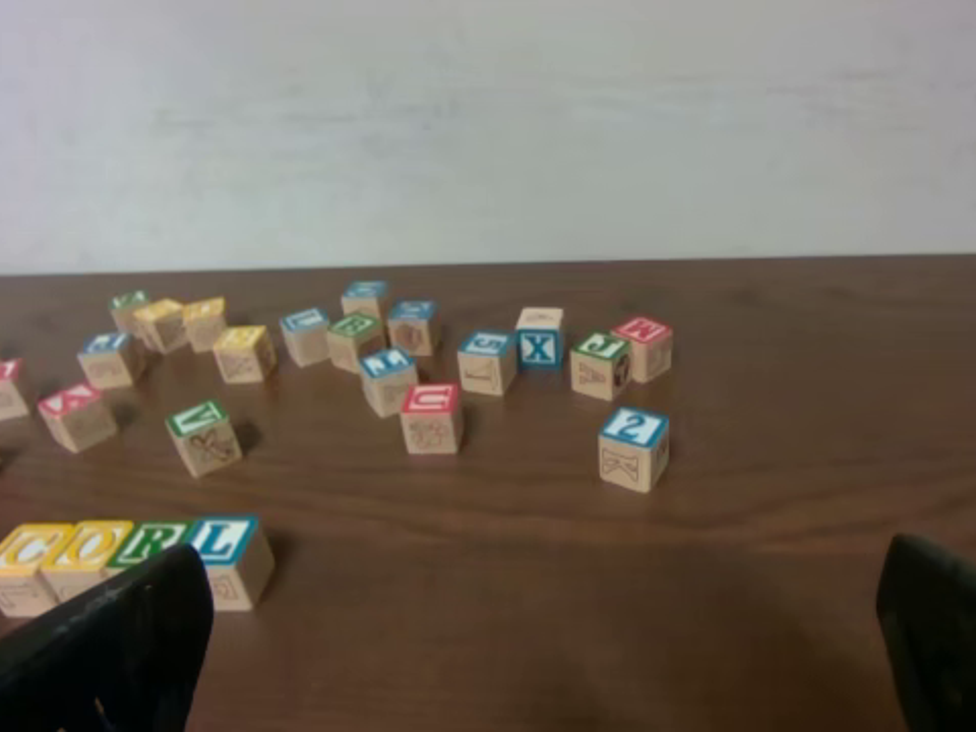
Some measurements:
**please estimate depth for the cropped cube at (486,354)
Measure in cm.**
42.4 centimetres

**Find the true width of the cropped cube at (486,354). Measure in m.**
0.037 metres

